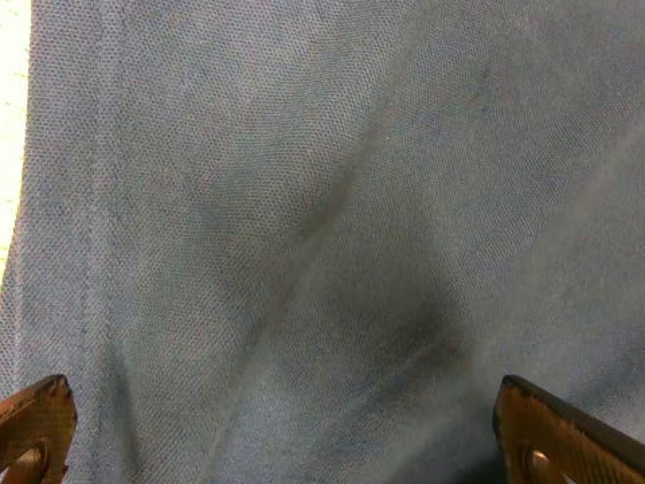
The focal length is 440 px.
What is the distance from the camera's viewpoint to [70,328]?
113 millimetres

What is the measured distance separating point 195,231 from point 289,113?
0.044m

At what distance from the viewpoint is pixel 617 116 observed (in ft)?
0.575

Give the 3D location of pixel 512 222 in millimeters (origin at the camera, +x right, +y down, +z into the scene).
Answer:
(68, -7, 163)

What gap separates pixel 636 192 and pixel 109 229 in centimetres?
19.6

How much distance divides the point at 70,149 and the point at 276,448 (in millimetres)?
110

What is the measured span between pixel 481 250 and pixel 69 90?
0.453ft

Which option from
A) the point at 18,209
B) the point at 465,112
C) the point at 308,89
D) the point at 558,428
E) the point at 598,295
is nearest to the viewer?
the point at 558,428

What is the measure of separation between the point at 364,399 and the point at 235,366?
0.048 m

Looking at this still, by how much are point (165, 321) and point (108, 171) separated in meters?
0.045

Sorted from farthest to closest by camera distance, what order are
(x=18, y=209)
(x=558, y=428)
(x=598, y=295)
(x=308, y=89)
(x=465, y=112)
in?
(x=598, y=295) → (x=465, y=112) → (x=308, y=89) → (x=18, y=209) → (x=558, y=428)

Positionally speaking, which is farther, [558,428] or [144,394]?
[144,394]

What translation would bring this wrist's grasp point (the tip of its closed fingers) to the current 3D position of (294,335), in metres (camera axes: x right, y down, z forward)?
(0.000, -0.004, 0.045)

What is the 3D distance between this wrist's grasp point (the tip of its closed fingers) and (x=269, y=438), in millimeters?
56

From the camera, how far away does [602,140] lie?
0.175 metres

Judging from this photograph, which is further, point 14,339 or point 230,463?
point 230,463

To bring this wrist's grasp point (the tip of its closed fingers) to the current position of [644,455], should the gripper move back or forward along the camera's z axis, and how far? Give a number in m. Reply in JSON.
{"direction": "back", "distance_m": 0.030}

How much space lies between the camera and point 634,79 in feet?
0.576

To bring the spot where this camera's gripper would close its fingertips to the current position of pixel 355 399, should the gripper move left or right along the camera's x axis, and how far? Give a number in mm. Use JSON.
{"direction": "right", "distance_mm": 20}

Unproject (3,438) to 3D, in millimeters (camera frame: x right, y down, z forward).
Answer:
(-53, 33, 68)

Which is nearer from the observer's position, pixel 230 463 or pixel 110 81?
pixel 110 81

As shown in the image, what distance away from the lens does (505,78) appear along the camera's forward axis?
15.6 centimetres

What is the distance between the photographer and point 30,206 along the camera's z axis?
4.25 inches

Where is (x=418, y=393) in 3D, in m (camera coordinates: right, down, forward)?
(0.034, 0.054, 0.158)

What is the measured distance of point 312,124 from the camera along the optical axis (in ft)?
0.427

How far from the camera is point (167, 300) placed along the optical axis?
12.2 centimetres

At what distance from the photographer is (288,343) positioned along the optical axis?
0.140 metres
